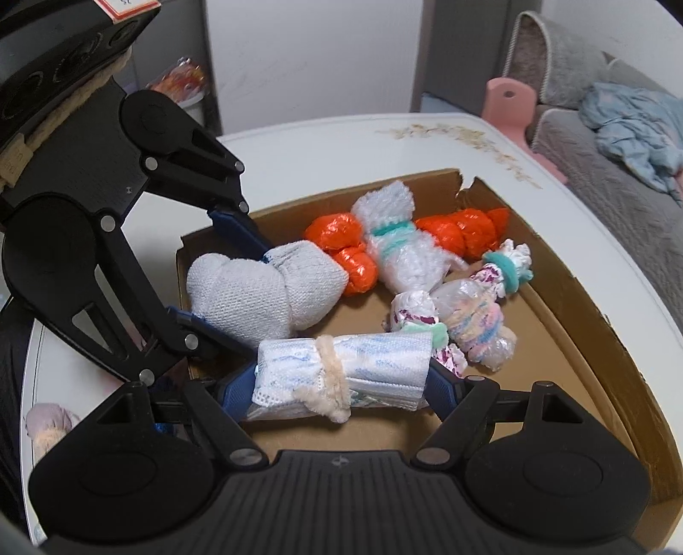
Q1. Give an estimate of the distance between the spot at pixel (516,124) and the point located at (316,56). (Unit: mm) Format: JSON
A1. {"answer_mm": 781}

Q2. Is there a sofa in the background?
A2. Yes, part of a grey sofa can be seen in the background.

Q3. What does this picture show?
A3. Two black grippers are handling small wrapped bundles in a cardboard box on a white table.

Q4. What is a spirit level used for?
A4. A spirit level is used to check whether a surface is perfectly horizontal or vertical.

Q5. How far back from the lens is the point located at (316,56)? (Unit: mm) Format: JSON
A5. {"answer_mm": 969}

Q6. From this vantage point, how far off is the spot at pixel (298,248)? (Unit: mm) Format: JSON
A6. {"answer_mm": 179}

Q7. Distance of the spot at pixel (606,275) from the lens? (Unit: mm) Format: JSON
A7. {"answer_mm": 244}

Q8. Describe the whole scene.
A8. A black gripper holds a bundle of pale, patterned material tied around the middle, above a shallow cardboard box on a white table. A second black gripper on the left grasps a light grey knitted bundle, and several orange, clear and patterned wrapped bundles lie in the box. Behind the table are a grey sofa with a blue cloth on it and a pink plastic seat or chair.

